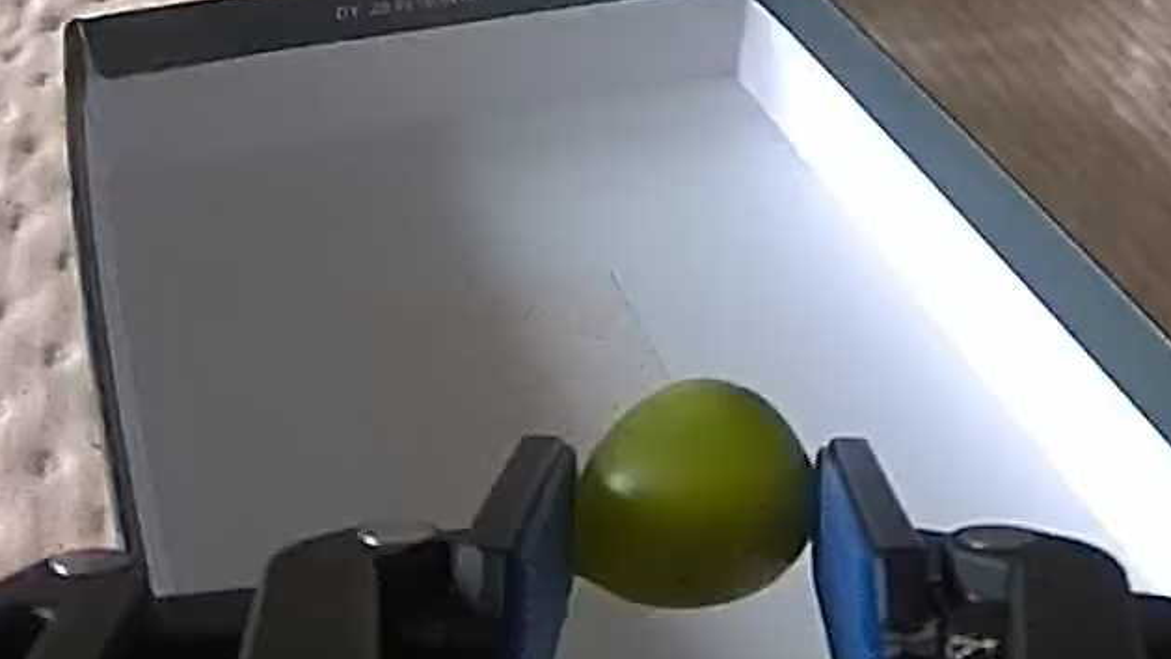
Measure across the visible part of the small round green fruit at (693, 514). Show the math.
True size ≈ 2.5 cm
Edges: (689, 609), (700, 378)
Size in the image = √((700 - 689)² + (609 - 378)²) = 231 px
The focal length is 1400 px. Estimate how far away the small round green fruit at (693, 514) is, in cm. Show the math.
Depth = focal length × true size / size in the image = 1400 × 2.5 / 231 = 15.2 cm
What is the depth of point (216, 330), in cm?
26.2
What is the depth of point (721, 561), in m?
0.139
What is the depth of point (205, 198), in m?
0.294
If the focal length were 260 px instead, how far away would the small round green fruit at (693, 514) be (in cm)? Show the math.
Depth = focal length × true size / size in the image = 260 × 2.5 / 231 = 2.8 cm
